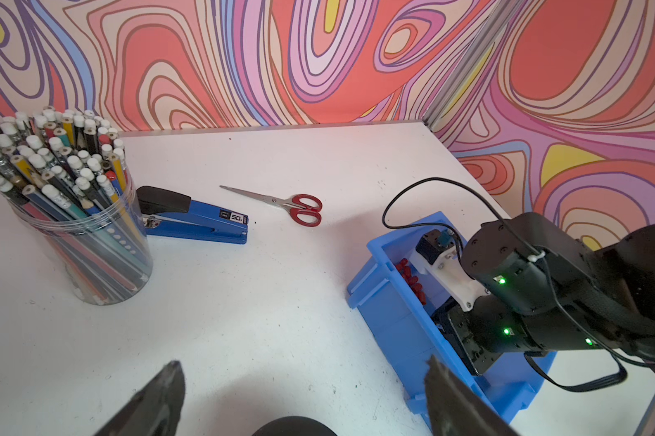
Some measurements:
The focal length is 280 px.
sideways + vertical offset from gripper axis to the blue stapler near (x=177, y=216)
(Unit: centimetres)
Left 16.4 centimetres, then down 7.3 centimetres
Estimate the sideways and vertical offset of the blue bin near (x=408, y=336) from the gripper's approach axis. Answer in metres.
Right 0.129 metres, then down 0.181 metres
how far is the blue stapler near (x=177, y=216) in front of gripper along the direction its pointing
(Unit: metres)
0.266 metres
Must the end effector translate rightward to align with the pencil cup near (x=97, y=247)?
No
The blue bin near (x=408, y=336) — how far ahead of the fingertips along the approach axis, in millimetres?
177 millimetres
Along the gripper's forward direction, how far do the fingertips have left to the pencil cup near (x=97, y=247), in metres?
0.148 metres
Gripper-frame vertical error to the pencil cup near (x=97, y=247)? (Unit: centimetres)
Down 4.4 centimetres
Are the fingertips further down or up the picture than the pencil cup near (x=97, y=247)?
Down
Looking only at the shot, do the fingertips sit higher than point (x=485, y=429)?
Yes
